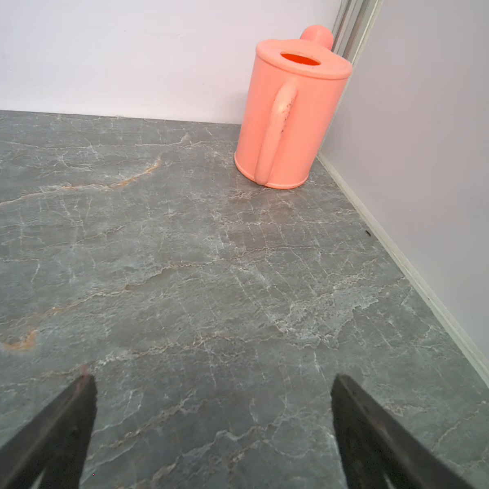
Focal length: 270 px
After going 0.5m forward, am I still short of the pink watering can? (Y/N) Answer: N
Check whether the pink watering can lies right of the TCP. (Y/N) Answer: Y
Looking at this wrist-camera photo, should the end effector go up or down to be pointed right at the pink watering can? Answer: up
